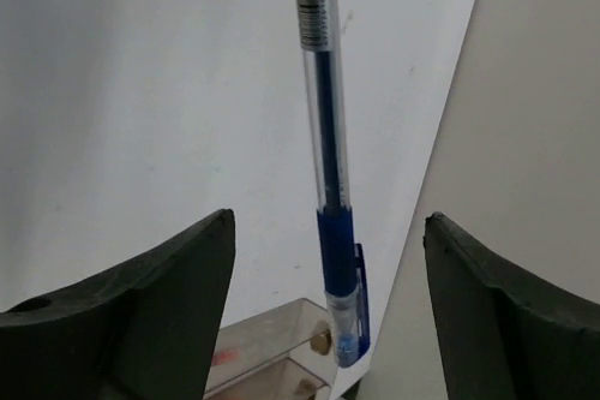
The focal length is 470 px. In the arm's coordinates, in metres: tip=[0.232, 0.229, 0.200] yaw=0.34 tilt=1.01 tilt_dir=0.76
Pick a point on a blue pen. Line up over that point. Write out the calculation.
Blue pen: at (340, 254)
Going straight down, the gripper lands at: (38, 94)
Offset right in the picture ≈ -0.009 m (measured in the arm's xy plane; from this camera angle, the point appears right of the landing spot)
Offset up in the picture ≈ -0.002 m
Picture right, in the arm's axes = (cos(yaw), sin(yaw)) = (cos(0.34), sin(0.34)) = (0.943, 0.333)
Picture up, in the arm's axes = (-sin(yaw), cos(yaw)) = (-0.333, 0.943)
Move = offset right × picture right + offset up × picture up = -0.009 × (0.943, 0.333) + (-0.002) × (-0.333, 0.943) = (-0.008, -0.005) m
Target = tip + move = (0.232, 0.229) + (-0.008, -0.005) = (0.224, 0.224) m
Length of the move = √((-0.008)² + (-0.005)²) = 0.009 m
Lined up before the move (within 0.02 m)? 0.009 < 0.02, so yes
